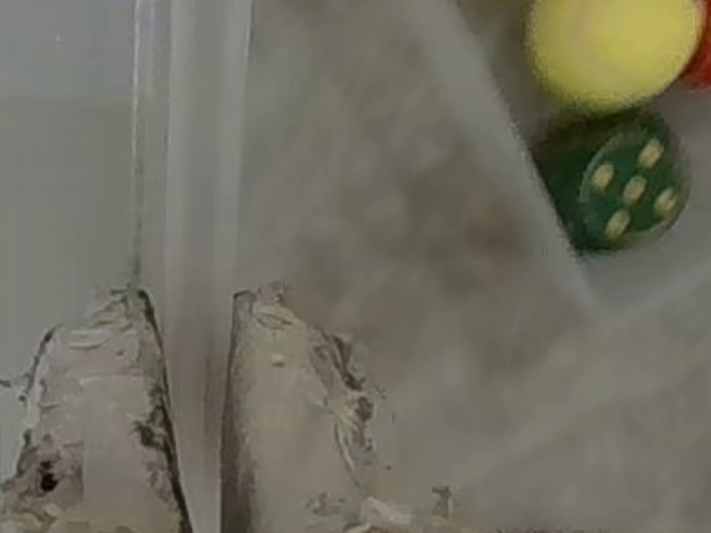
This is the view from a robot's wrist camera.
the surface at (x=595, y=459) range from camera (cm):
61
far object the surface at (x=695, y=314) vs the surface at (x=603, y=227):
surface at (x=695, y=314)
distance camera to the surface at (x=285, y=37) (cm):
54
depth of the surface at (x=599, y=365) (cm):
61
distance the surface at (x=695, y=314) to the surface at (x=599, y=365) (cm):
5
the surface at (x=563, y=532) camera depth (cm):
62
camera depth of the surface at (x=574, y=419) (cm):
61
